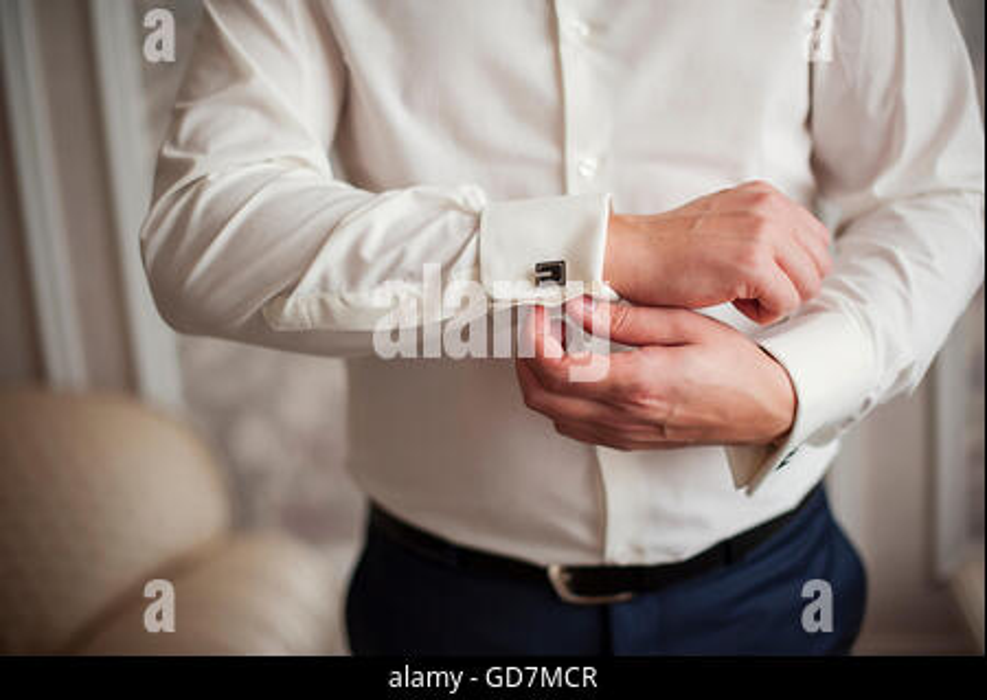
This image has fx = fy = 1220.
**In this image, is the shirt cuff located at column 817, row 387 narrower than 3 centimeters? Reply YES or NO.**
NO

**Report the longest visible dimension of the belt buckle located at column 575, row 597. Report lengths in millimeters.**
about 55 millimeters

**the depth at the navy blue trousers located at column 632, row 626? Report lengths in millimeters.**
about 854 millimeters

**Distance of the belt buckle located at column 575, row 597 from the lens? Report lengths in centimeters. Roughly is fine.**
about 85 centimeters

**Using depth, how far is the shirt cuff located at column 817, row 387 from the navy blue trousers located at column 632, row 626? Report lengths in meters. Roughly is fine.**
about 0.23 meters

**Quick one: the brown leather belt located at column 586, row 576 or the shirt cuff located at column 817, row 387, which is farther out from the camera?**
the brown leather belt

